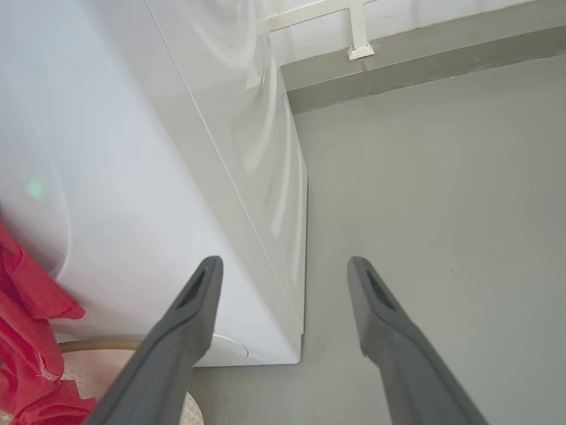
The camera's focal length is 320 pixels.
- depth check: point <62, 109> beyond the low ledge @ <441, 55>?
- No.
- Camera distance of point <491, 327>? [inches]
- 16.1 in.
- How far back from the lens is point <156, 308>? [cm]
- 32.6 cm.
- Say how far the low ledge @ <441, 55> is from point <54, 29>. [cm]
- 99.0 cm.
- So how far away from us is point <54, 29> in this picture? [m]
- 0.154 m.
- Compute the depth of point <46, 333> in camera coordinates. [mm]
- 303 mm.
